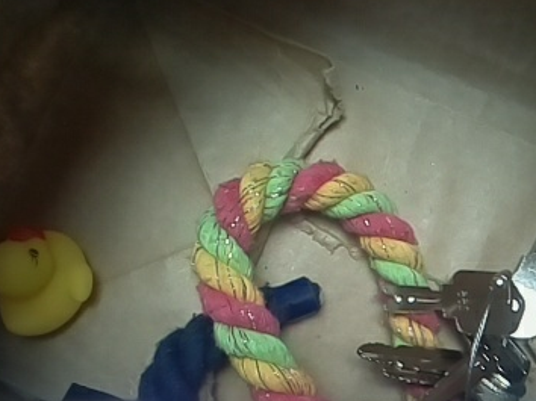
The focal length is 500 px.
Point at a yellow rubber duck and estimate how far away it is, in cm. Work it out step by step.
Position in the image: (38, 273)
Endpoints: (12, 231), (63, 324)
Apparent size = √((63 - 12)² + (324 - 231)²) = 106 px
Actual size ≈ 3.3 cm
Distance from the camera = focal length × actual size / apparent size = 500 × 3.3 / 106 = 15.6 cm
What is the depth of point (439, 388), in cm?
15.7
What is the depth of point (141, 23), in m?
0.174
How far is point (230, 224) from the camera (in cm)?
14.8
